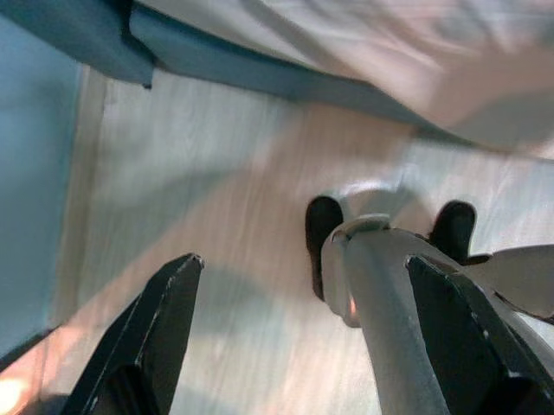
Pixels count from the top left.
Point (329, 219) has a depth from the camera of 24 in.
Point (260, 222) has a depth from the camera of 25 in.
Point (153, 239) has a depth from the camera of 25 in.
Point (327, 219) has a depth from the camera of 24 in.
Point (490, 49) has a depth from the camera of 10 in.
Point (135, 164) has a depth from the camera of 25 in.
